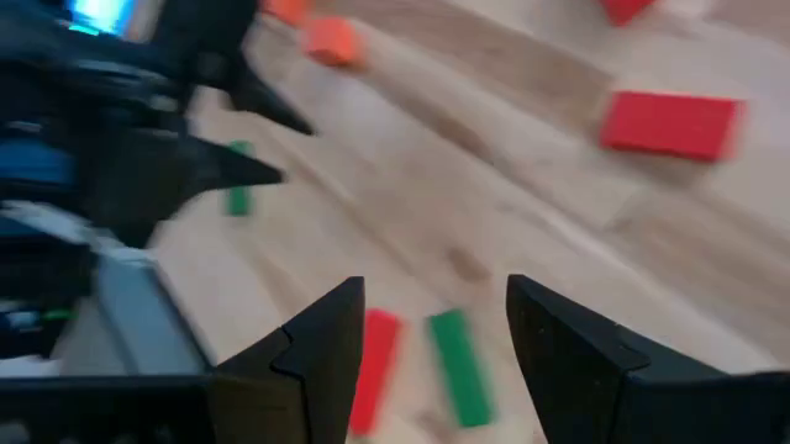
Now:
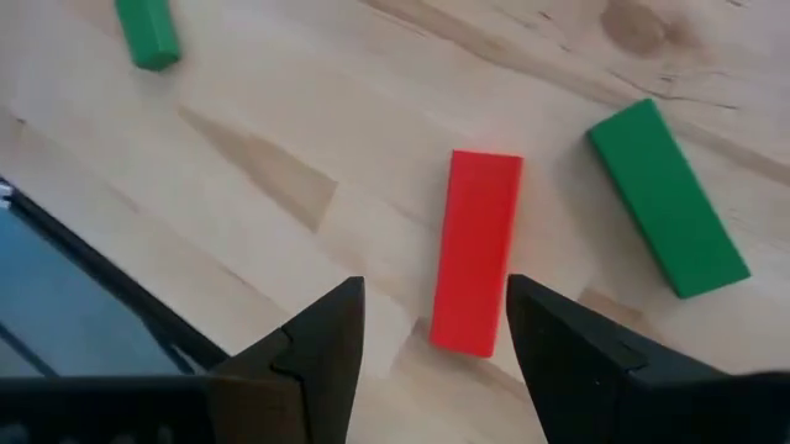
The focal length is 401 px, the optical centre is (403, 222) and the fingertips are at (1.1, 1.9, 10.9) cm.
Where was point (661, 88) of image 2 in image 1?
[469, 302]
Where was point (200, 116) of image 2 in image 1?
[260, 253]
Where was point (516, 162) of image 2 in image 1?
[397, 320]
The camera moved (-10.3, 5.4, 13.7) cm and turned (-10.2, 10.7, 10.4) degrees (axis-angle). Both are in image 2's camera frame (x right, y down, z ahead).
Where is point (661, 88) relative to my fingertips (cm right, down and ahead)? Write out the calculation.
Match in image 1: (469, 302)
Lens distortion: small
Corrected for the turn = (469, 302) rotated by (10.2, -10.7, -10.4) degrees = (400, 223)
Disparity in x = 400 - 661 = -261 px
Pixels from centre = 400 - 403 = -3 px
Depth = (focal length · move right - pixels from centre · move ahead) / disparity = (401 · (-10.3) - (-3) · 13.7) / (-261) = (-4130.3 - (-41.1)) / (-261) = -4089.2 / (-261) = 15.7 cm
Right of the camera = (x - centre x) · depth / focal length = (661 - 403) · 15.7 / 401 = 10.1 cm
Down from the camera = (y - centre y) · depth / focal length = (88 - 222) · 15.7 / 401 = -5.2 cm
Offset = (right, down, depth) - fingertips = (10.1, -5.2, 15.7) - (1.1, 1.9, 10.9) = (9.0, -7.1, 4.8) cm
Would the fingertips close on that exact spot? no
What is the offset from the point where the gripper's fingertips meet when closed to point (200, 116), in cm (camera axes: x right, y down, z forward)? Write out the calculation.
Match in image 1: (260, 253)
Lens distortion: small
Corrected for the turn = (260, 253) rotated by (10.2, -10.7, -10.4) degrees = (172, 216)
Disparity in y = 216 - 116 = 100 px
Pixels from centre = 216 - 222 = -6 px
Depth = (focal length · move down - pixels from centre · move ahead) / disparity = (401 · 5.4 - (-6) · 13.7) / 100 = (2165.4 - (-82.2)) / 100 = 2247.6 / 100 = 22.5 cm
Right of the camera = (x - centre x) · depth / focal length = (200 - 403) · 22.5 / 401 = -11.4 cm
Down from the camera = (y - centre y) · depth / focal length = (116 - 222) · 22.5 / 401 = -5.9 cm
Offset = (right, down, depth) - fingertips = (-11.4, -5.9, 22.5) - (1.1, 1.9, 10.9) = (-12.5, -7.8, 11.6) cm
Would the fingertips close on that exact spot? no
